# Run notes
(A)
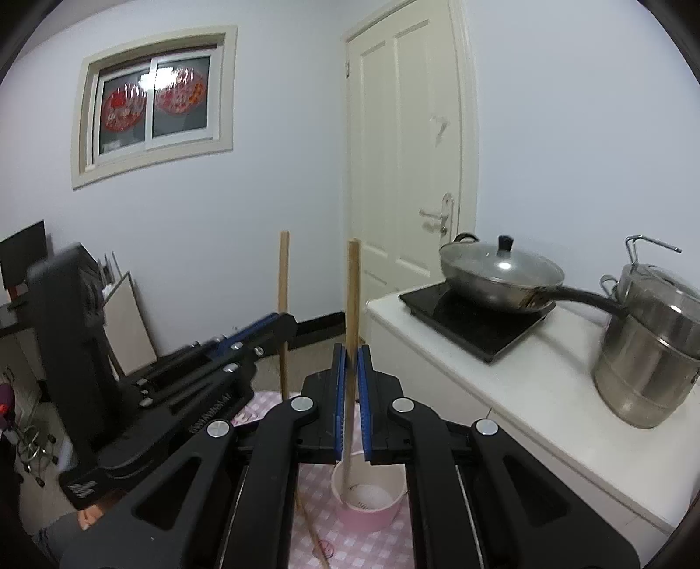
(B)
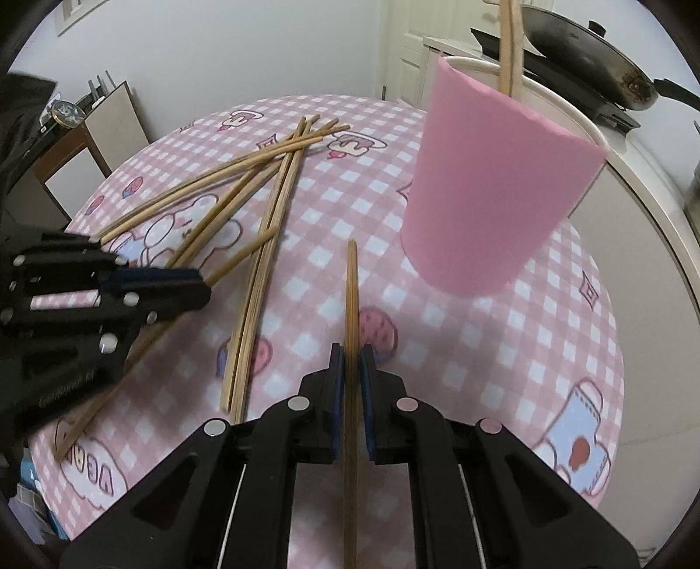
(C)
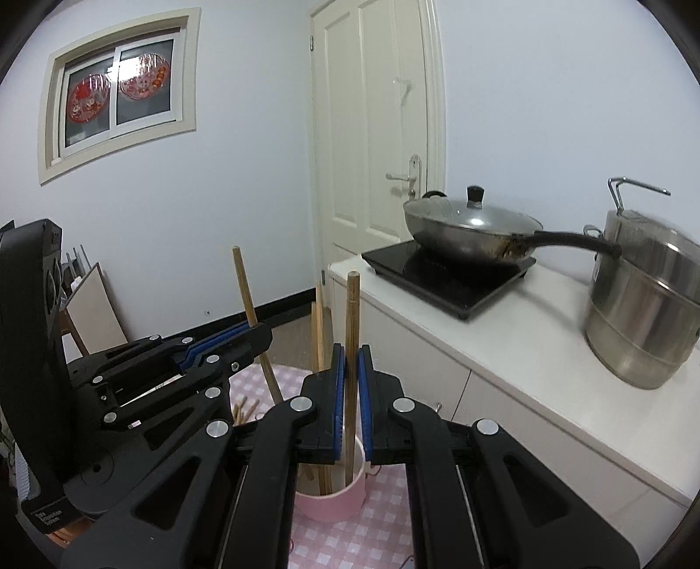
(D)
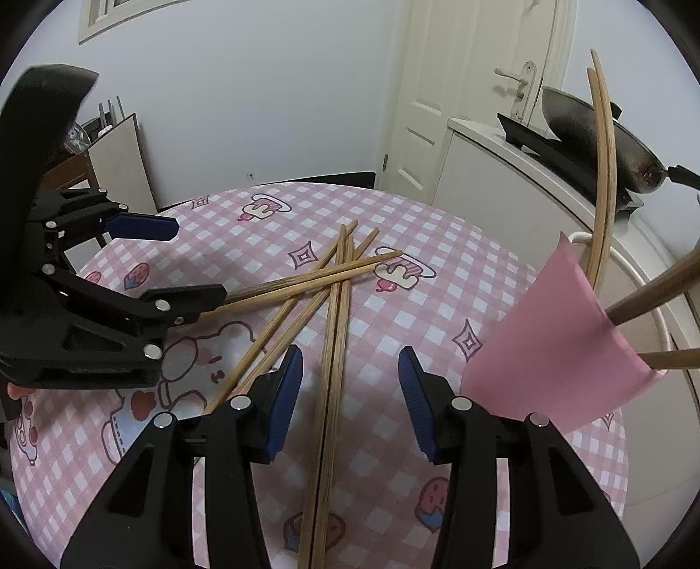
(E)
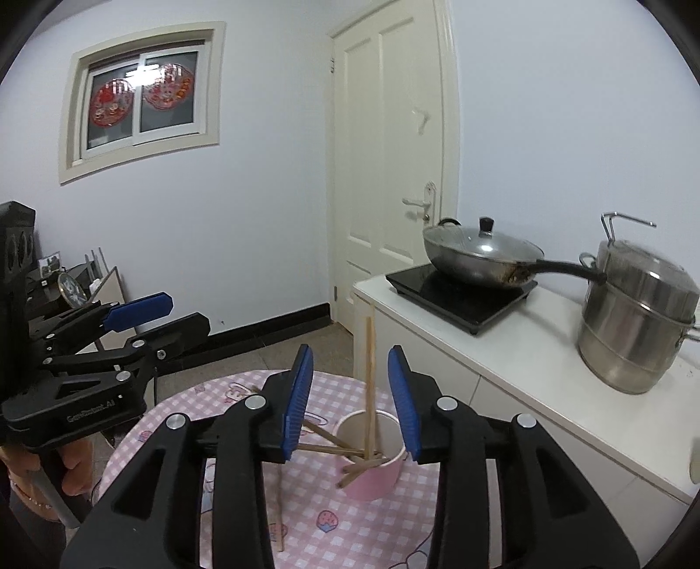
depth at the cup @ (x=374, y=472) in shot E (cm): 22.5
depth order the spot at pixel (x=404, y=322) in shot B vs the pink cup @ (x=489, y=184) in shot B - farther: spot at pixel (x=404, y=322) in shot B
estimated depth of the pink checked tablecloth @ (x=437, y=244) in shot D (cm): 24.5
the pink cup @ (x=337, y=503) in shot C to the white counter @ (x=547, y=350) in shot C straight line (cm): 37.2
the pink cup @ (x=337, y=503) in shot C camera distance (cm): 17.0
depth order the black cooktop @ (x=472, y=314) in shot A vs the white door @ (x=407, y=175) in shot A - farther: white door
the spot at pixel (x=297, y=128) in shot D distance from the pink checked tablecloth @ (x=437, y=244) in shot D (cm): 136.9
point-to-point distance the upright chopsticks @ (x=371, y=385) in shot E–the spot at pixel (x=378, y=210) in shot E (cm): 114.0
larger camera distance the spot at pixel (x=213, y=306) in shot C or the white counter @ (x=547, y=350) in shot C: spot at pixel (x=213, y=306) in shot C
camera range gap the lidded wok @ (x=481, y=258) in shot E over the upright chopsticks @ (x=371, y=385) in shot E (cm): 20.2
